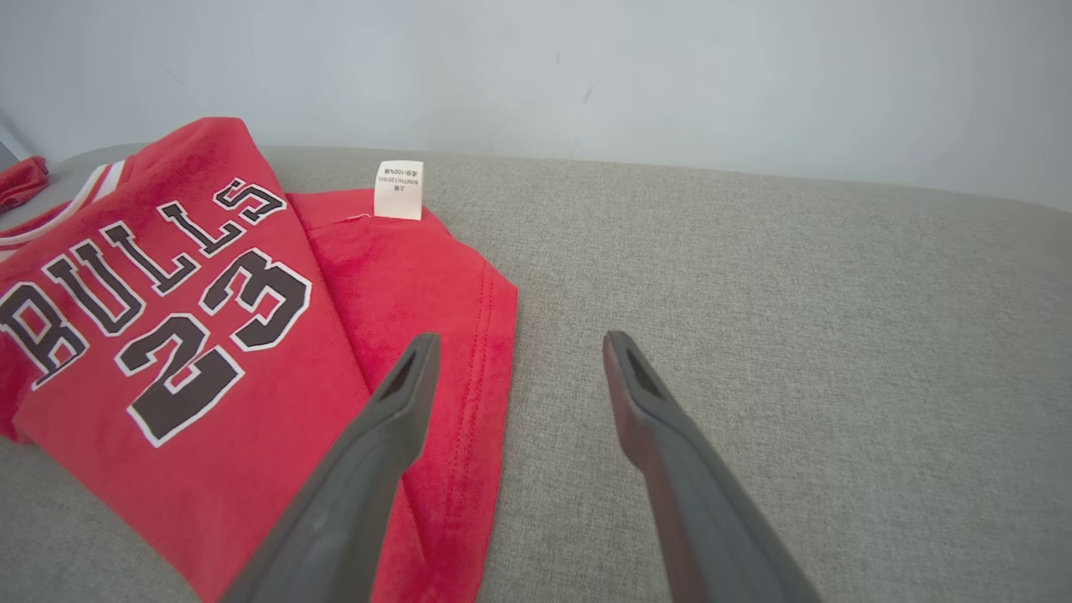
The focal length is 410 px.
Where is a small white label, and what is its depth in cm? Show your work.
Location: (399, 177)
Edge pixels: (396, 217), (401, 160)
Apparent span = √((401 − 396)² + (217 − 160)²) = 57 px
Actual span ≈ 2.9 cm
Depth = focal length × actual span ÷ apparent span = 410 × 2.9 ÷ 57 = 20.9 cm
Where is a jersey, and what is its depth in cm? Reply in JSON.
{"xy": [184, 388], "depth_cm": 16.9}
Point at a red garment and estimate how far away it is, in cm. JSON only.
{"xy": [389, 258], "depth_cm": 20.2}
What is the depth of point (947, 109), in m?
0.343
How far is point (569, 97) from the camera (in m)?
0.421
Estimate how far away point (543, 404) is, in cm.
17.4
